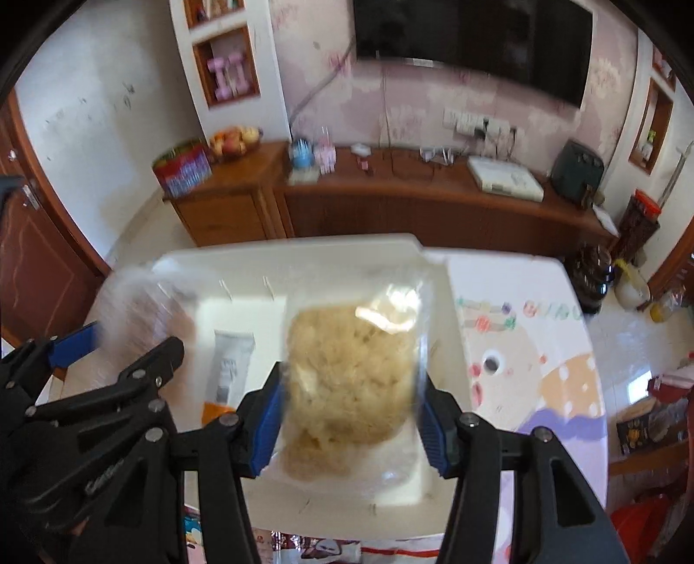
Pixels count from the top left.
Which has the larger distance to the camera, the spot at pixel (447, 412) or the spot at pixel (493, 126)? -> The spot at pixel (493, 126) sits farther back.
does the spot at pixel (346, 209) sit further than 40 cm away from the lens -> Yes.
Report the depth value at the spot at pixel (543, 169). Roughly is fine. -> That's 102 cm.
